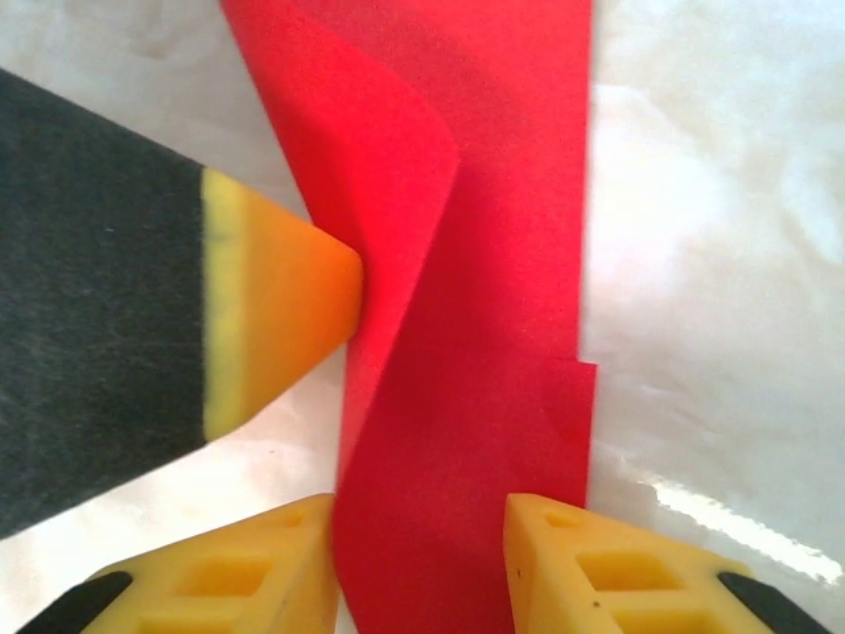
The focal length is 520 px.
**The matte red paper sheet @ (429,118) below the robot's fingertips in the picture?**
no

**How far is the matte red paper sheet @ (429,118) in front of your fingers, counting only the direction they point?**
44 mm

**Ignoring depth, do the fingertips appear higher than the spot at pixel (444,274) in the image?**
no

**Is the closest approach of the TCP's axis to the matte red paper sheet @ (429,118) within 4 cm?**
no

